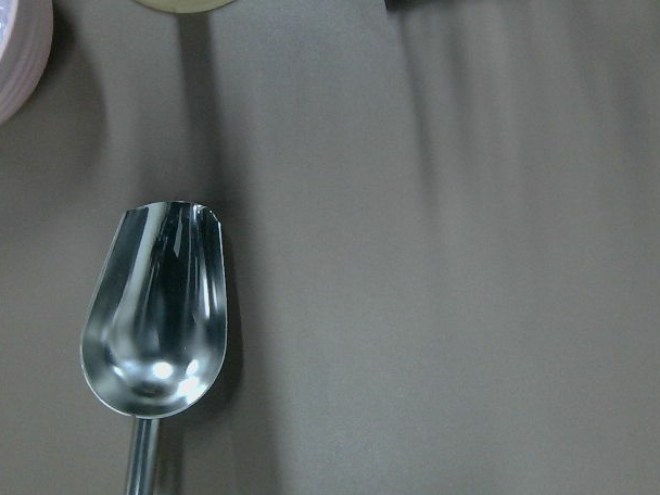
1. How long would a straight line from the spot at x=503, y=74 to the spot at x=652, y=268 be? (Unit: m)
~0.177 m
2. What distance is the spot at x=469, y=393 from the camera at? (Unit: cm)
~36.6 cm
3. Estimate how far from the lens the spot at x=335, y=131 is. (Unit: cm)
~36.4 cm
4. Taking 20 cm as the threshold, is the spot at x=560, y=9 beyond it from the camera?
Yes
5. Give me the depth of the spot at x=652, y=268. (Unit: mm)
~358 mm
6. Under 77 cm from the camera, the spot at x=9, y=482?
Yes
